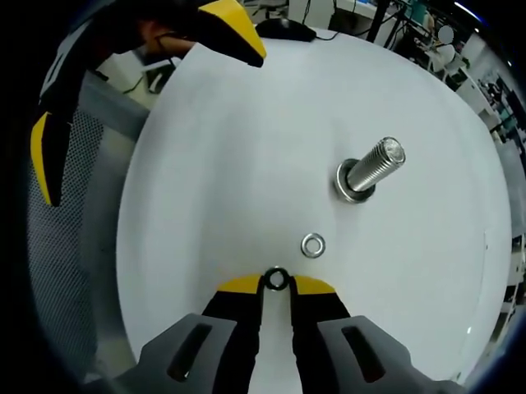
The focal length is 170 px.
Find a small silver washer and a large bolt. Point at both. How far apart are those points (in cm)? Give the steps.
Small silver washer: at (311, 237), depth: about 13.0 cm
Large bolt: at (357, 176), depth: about 10.9 cm
Offset across the image: about 5.4 cm
Depth offset = 13.0 - 10.9 = 2.1 cm
Distance = sqrt(offset across the image^2 + depth offset^2) = sqrt(5.4^2 + 2.1^2) = 5.8 cm
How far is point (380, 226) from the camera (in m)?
0.131
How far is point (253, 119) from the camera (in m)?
0.156
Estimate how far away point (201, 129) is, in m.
0.155
